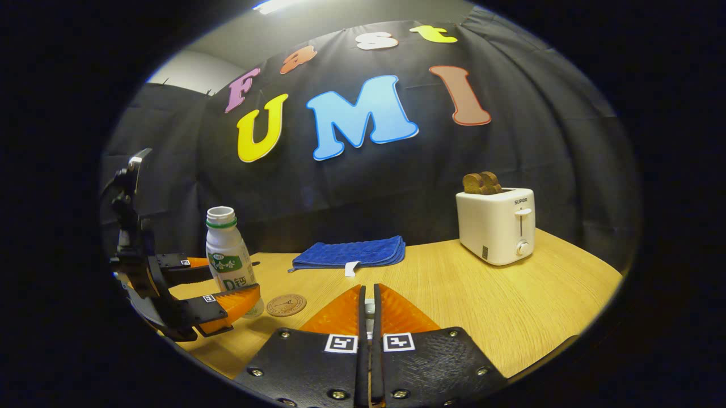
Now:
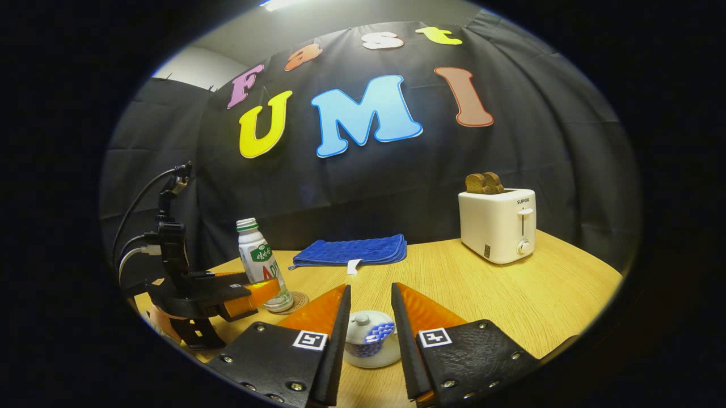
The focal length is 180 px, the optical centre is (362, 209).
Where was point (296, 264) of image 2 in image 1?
[295, 266]
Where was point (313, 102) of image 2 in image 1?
[309, 104]
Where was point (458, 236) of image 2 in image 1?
[457, 236]
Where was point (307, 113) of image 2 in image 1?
[303, 115]
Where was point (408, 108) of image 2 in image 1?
[403, 108]
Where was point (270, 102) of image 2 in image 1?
[266, 105]
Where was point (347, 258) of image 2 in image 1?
[345, 260]
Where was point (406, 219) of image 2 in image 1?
[405, 220]
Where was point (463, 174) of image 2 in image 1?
[461, 174]
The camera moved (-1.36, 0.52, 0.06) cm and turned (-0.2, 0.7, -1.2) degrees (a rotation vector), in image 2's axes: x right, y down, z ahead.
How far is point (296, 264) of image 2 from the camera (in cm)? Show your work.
Match in image 1: (295, 266)
Lens distortion: too large to triangulate
Depth by eye ~ 49.1 cm
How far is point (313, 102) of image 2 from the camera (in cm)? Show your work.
Match in image 1: (309, 104)
Lens distortion: too large to triangulate
Depth by eye ~ 55.8 cm
